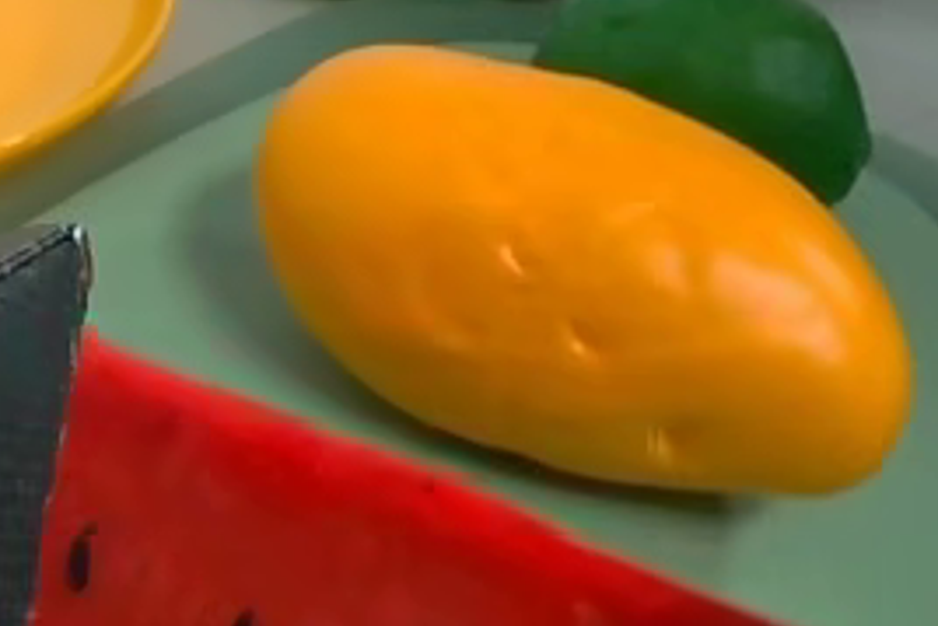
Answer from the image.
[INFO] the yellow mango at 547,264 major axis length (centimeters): 11
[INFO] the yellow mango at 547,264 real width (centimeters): 6
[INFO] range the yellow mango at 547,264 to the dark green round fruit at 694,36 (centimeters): 9
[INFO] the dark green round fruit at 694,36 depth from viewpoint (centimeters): 27
